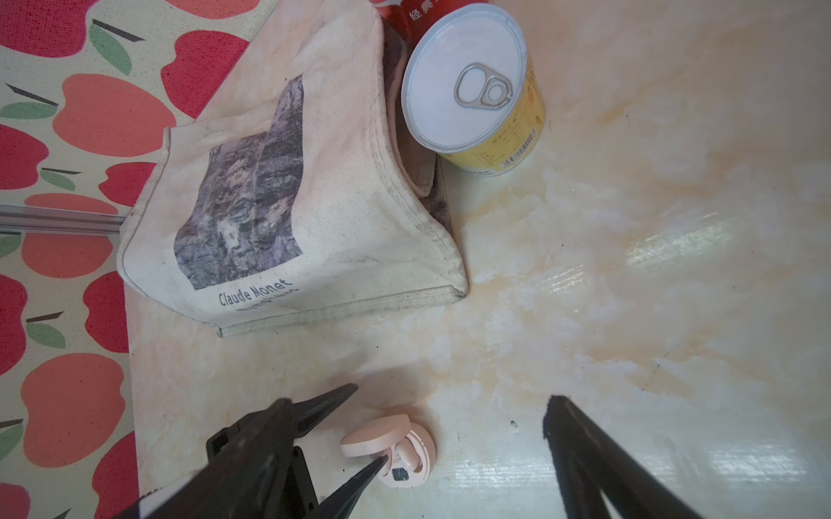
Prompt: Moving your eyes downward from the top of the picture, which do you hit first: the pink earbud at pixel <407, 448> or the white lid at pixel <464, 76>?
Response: the white lid

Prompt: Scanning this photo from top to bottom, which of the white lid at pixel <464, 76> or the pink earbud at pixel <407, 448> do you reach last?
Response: the pink earbud

